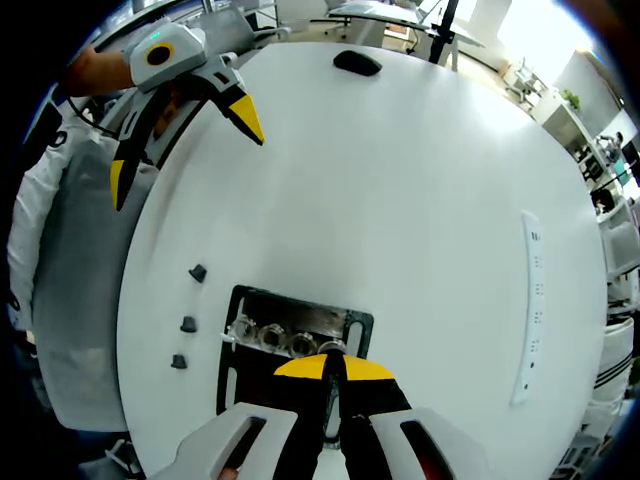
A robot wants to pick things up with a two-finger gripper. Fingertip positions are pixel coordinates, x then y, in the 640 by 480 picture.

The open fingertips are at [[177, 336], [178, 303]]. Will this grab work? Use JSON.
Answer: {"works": false, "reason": "misses"}

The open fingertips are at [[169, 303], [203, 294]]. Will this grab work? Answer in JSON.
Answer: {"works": false, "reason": "misses"}

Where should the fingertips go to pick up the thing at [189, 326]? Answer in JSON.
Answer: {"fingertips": [[179, 330], [201, 318]]}

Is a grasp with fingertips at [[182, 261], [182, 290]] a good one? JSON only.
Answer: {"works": false, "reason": "misses"}

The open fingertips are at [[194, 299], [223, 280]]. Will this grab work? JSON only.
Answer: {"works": false, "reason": "misses"}

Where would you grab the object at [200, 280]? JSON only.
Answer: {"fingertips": [[196, 292], [206, 255]]}

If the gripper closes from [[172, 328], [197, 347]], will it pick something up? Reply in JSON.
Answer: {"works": false, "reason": "misses"}

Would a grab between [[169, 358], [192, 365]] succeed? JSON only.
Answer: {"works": true}

